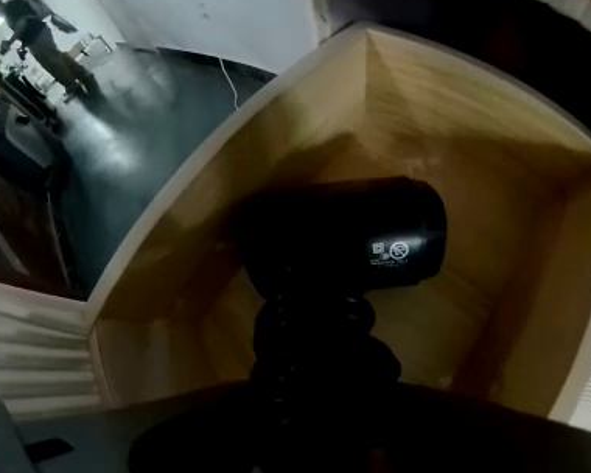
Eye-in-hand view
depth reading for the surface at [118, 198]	4 feet.
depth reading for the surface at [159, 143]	4 feet.
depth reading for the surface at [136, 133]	5 feet.
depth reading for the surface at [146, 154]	4 feet.
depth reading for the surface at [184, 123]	4 feet.
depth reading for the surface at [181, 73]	5 feet.
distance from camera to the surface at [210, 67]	5 feet.
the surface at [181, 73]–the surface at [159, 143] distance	3 feet.
